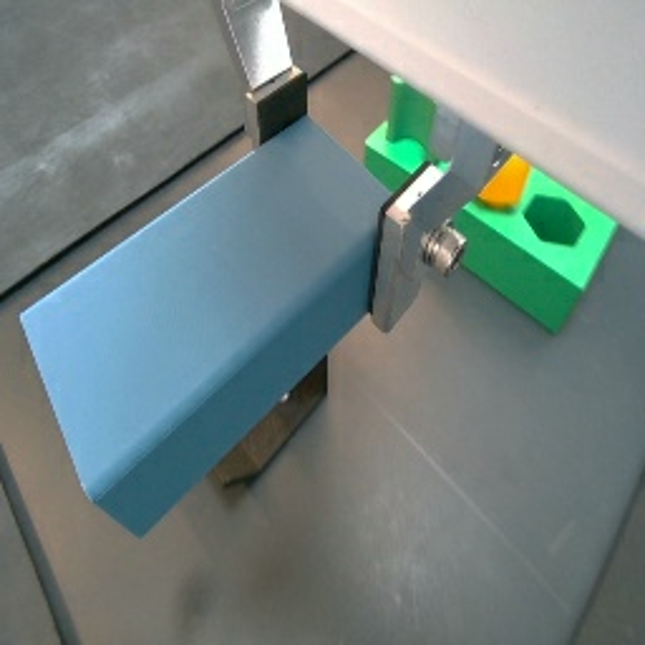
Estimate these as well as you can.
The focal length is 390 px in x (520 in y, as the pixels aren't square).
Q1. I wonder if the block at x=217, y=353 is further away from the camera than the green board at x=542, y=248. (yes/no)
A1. No

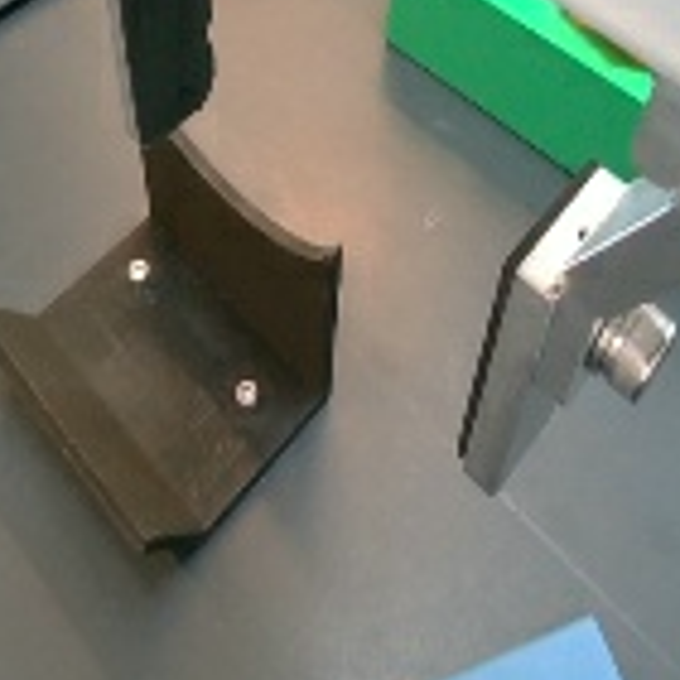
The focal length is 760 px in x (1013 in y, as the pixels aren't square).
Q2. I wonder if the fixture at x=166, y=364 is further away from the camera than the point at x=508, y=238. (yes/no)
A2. No

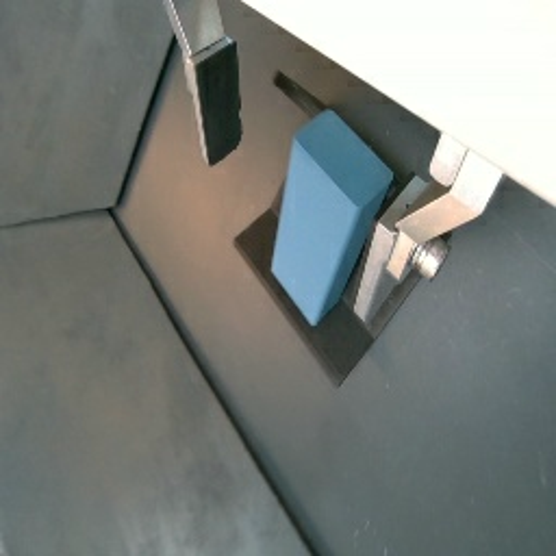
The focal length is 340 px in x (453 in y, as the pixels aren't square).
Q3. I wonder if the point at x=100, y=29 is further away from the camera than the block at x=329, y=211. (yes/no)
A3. Yes

